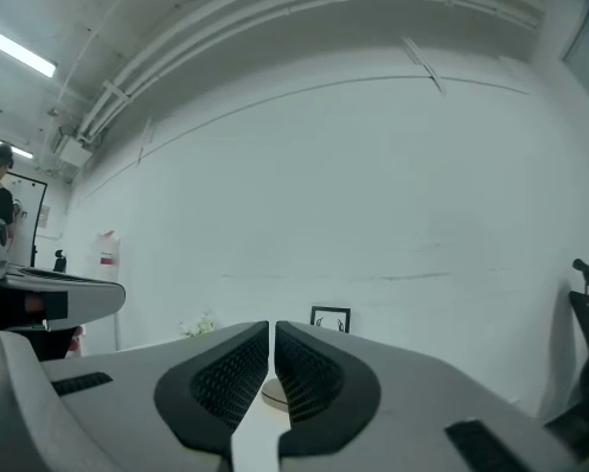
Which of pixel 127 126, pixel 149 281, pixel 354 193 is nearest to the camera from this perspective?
pixel 354 193

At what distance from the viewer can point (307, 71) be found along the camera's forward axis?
0.950 m

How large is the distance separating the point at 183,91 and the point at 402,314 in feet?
7.811

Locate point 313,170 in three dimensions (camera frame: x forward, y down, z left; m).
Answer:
(0.821, -0.311, -0.093)

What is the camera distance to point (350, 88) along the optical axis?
2.824 ft

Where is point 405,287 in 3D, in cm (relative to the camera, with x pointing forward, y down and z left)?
(63.9, 19.9, -43.4)

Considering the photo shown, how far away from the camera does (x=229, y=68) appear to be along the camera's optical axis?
3.812 ft

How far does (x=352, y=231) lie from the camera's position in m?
0.730

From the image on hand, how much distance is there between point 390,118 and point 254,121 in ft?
2.544

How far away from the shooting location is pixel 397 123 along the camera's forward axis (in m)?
0.761

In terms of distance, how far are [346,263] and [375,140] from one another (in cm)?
59.7

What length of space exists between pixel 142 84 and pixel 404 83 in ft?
7.268

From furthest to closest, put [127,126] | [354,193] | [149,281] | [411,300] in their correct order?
[127,126]
[149,281]
[354,193]
[411,300]

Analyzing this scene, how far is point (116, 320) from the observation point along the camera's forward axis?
0.992 m

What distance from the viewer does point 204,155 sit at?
1024 mm

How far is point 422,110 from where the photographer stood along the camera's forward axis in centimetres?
73.9

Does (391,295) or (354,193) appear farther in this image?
(354,193)

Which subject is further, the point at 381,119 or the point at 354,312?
the point at 381,119

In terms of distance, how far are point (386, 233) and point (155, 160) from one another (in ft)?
5.648

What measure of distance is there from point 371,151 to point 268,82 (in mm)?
890

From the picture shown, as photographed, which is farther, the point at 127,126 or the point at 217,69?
the point at 127,126

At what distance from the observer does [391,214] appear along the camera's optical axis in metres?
0.704

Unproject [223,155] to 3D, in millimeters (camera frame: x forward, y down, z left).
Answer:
(978, -489, 425)
